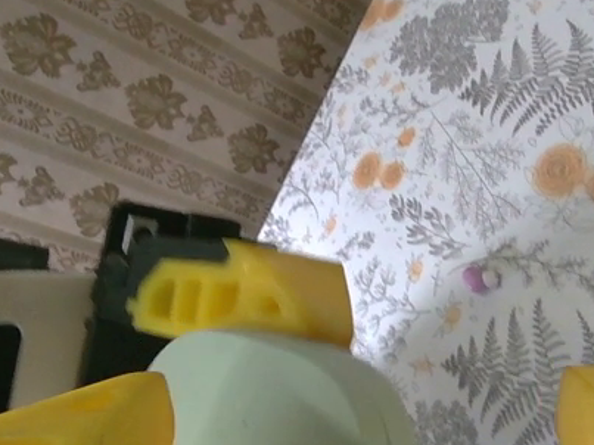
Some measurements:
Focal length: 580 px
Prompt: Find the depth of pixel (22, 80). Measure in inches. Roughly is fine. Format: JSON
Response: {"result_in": 25}

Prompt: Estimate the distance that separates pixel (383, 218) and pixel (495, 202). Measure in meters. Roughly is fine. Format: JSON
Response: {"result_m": 0.12}

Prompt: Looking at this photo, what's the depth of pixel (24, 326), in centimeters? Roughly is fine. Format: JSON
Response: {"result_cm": 17}

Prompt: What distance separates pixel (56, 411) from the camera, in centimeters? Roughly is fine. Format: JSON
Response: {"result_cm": 8}

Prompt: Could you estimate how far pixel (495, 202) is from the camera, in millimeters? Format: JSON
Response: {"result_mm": 424}

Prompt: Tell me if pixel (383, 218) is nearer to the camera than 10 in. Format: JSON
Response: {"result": false}

